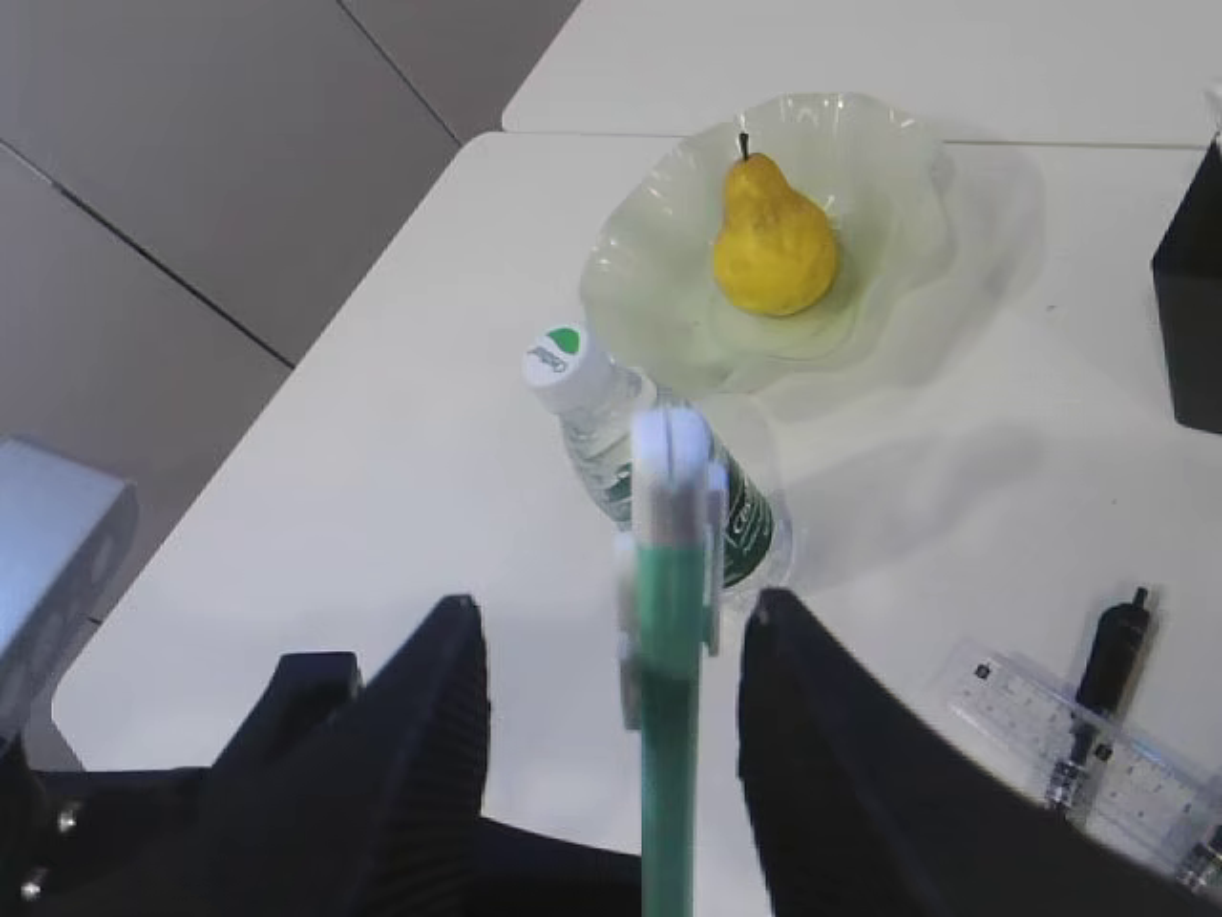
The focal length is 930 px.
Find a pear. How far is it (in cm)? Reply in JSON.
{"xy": [774, 249], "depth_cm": 50.9}
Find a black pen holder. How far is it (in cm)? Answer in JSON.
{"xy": [1186, 266], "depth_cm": 33.6}
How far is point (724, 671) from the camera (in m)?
0.452
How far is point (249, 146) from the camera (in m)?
1.210
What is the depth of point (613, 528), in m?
0.537
